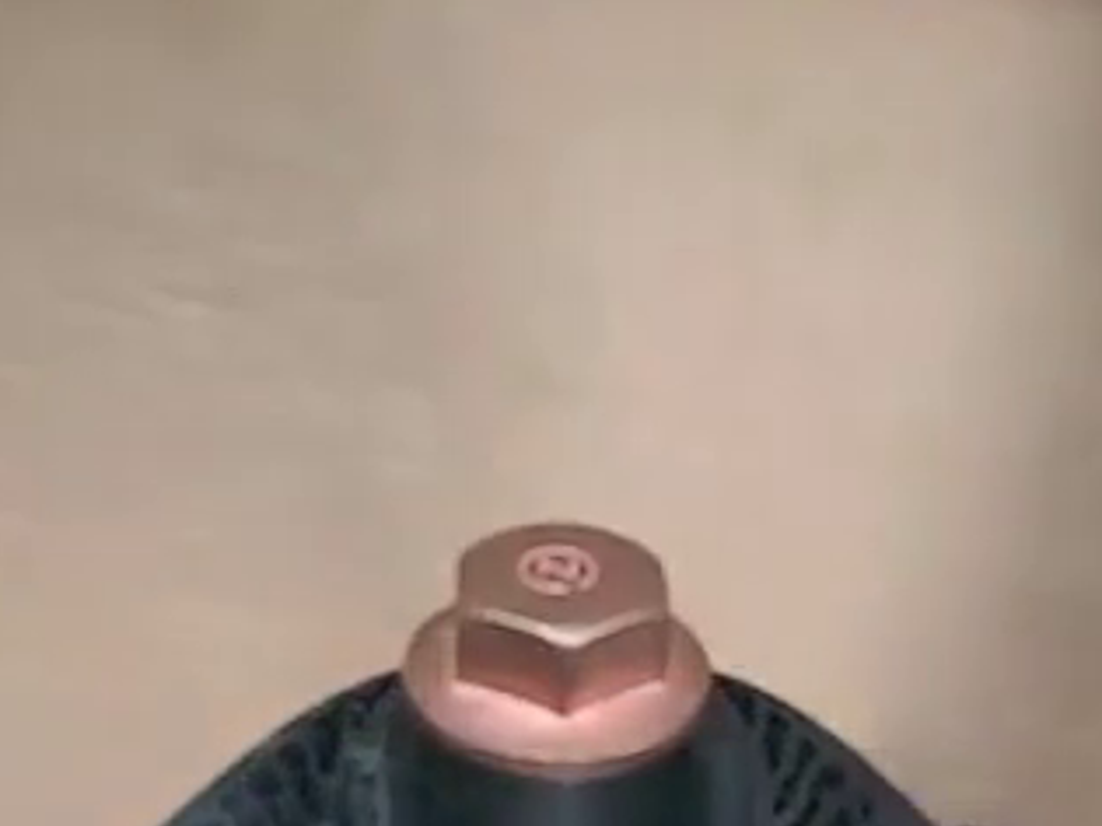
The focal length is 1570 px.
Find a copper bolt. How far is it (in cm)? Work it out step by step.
Position in the image: (557, 666)
Edges: (556, 526), (556, 771)
Size in the image = 771 - 526 = 245 px
Physical size ~ 1.8 cm
Distance from the camera = focal length * physical size / size in the image = 1570 * 1.8 / 245 = 11.5 cm
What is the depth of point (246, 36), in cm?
18.0
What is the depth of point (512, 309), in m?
0.177
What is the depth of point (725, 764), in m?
0.112
